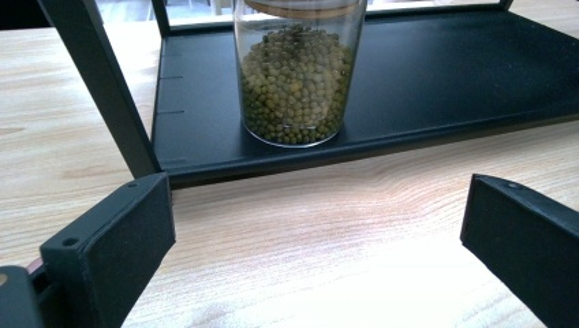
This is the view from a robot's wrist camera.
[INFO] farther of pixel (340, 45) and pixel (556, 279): Pixel (340, 45)
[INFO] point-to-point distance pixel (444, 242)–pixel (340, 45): 104 millimetres
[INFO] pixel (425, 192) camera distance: 160 millimetres
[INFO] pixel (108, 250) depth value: 61 millimetres
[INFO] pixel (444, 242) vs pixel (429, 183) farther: Pixel (429, 183)
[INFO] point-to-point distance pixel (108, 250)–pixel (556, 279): 96 millimetres
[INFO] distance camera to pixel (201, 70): 227 millimetres
